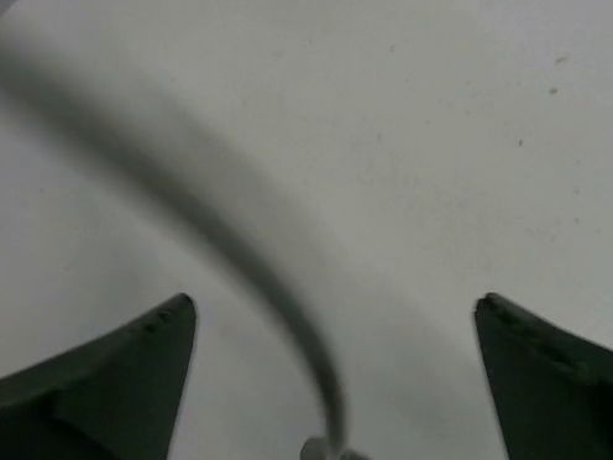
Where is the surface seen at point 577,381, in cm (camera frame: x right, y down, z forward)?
(4.9, 2.7, 8.4)

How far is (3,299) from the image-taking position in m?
0.42

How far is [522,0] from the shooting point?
364mm

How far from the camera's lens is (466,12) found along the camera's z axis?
0.38m

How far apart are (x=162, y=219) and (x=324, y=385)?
187mm

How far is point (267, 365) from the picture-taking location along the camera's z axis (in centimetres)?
32.2

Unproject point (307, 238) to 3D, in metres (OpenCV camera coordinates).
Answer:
(0.001, 0.006, 0.348)

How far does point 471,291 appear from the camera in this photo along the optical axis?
296 mm

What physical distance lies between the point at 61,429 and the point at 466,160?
0.30 meters

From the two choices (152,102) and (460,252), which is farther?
(152,102)

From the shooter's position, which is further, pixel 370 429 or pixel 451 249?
pixel 451 249

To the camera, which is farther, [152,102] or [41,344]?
[152,102]

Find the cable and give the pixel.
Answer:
(257, 257)

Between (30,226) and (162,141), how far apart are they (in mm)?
139

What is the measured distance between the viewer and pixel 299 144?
0.38m

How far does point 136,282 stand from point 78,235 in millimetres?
79

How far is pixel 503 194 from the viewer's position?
31.2cm

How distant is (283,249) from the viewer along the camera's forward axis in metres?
0.35
